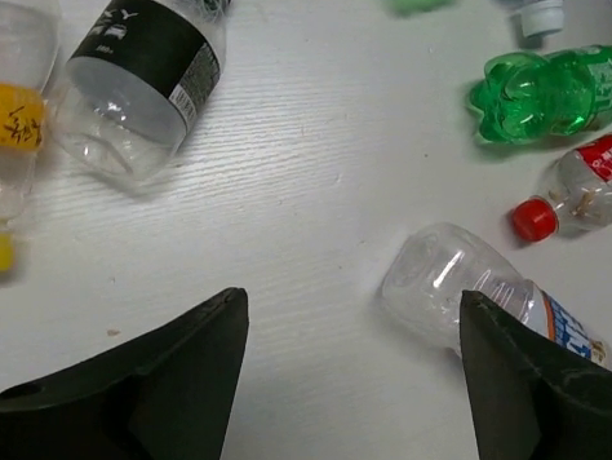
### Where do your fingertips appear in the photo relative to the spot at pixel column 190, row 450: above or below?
Above

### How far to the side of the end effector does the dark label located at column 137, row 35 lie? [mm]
106 millimeters to the left

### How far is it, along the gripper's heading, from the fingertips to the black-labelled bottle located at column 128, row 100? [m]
Around 0.119 meters

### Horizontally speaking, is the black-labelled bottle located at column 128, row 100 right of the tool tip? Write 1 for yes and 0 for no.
0

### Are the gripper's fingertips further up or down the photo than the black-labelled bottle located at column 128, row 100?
Down

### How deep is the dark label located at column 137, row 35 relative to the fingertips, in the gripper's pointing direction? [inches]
Around 5.7 inches

